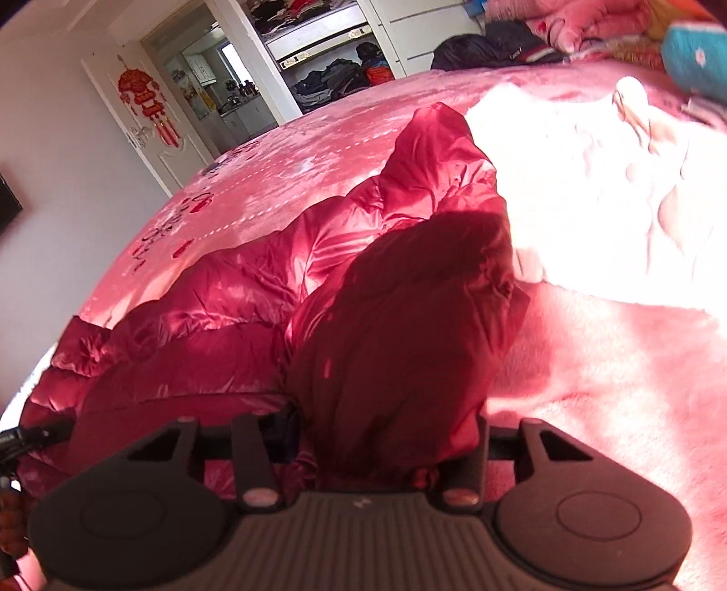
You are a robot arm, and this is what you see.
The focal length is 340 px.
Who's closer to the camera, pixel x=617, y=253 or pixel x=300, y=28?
pixel x=617, y=253
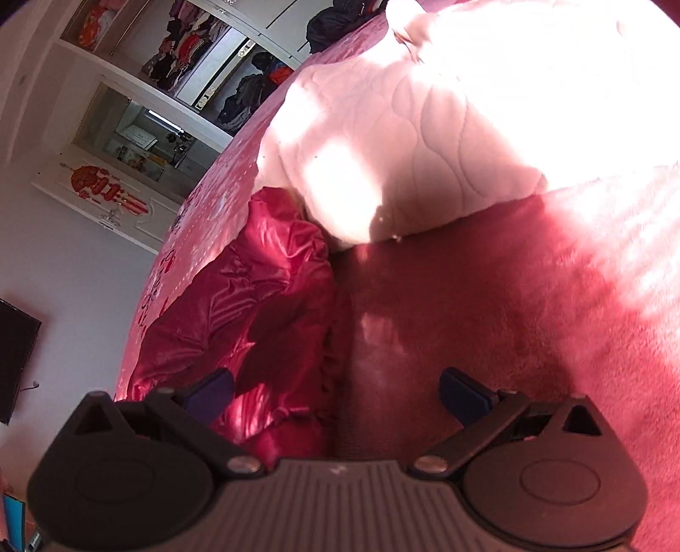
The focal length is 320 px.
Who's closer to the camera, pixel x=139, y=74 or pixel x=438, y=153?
pixel x=438, y=153
